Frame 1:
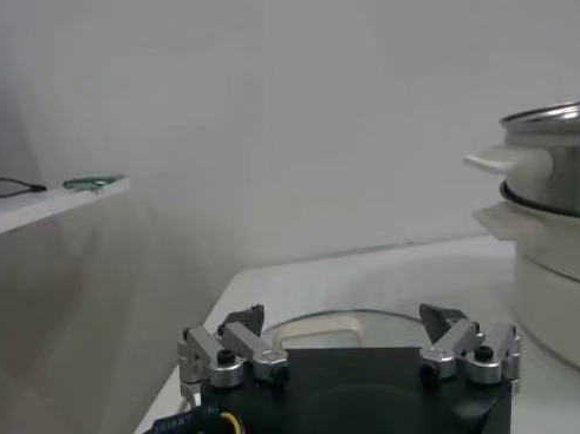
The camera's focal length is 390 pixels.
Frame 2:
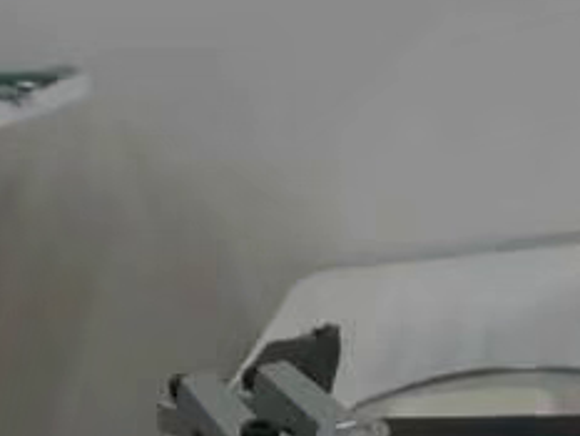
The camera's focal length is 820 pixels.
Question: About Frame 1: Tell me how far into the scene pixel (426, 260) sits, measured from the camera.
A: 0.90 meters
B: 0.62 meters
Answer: B

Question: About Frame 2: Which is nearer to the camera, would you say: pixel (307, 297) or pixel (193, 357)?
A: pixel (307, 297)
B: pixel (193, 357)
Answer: A

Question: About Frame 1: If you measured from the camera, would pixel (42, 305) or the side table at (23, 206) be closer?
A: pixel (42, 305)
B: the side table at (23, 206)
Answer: B

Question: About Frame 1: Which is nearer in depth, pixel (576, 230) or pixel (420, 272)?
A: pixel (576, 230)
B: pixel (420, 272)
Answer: A

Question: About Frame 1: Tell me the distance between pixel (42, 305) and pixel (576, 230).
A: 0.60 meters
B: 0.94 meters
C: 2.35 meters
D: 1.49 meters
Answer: B

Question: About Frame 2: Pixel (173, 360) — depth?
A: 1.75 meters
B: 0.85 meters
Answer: B

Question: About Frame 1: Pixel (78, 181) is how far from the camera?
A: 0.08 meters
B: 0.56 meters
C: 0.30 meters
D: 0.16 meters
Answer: B

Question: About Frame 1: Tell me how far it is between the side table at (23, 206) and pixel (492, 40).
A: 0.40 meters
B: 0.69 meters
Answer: B

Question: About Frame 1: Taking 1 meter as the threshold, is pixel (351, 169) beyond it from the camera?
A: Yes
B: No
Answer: B

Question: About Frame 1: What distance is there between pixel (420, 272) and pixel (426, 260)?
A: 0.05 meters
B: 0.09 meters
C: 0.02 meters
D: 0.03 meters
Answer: A

